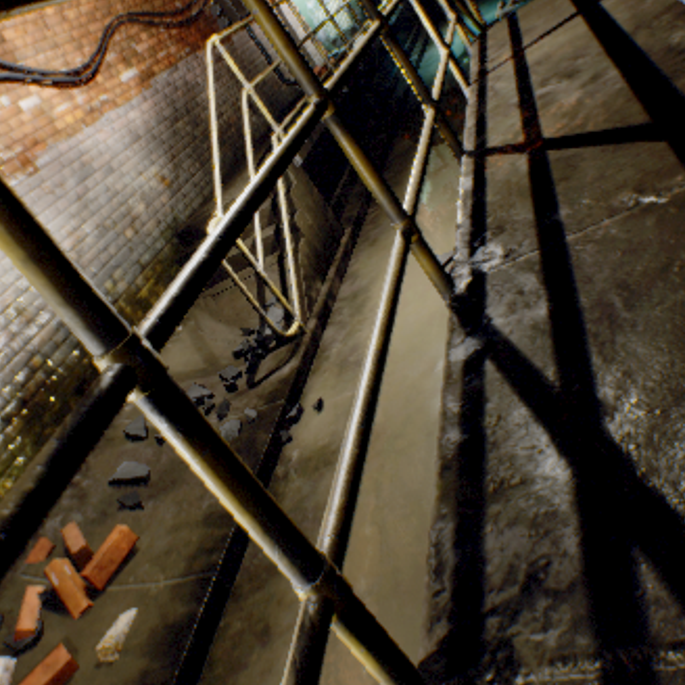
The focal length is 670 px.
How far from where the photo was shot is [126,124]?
6.27 meters

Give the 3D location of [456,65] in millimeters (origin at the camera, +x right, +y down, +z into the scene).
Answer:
(694, -1737, 4063)

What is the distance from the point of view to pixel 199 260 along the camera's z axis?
1.07m

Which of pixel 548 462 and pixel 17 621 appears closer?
pixel 548 462

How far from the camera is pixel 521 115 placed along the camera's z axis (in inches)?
122

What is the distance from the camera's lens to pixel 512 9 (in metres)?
10.1

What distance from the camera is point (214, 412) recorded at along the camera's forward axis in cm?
460

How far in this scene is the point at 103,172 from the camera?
5750 millimetres

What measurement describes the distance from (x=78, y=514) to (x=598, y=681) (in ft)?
11.9

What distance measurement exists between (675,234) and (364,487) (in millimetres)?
2039

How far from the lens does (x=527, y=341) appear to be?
172 cm

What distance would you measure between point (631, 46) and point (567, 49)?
0.62 m

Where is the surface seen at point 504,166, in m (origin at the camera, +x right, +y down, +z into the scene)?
(0.65, -0.73, 2.73)

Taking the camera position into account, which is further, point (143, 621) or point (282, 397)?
point (282, 397)

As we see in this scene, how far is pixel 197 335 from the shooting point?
5.52m

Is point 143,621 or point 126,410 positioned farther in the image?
point 126,410

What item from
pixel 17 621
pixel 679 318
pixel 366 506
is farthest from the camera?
pixel 17 621

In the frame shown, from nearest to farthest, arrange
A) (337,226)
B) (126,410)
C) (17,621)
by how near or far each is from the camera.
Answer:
(17,621)
(126,410)
(337,226)

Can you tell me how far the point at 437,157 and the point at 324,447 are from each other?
13.3 feet

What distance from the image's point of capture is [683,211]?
1.77m

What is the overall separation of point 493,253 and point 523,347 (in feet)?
1.84

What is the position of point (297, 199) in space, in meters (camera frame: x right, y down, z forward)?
(-0.41, -1.26, 5.66)

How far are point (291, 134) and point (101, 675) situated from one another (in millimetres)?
2693
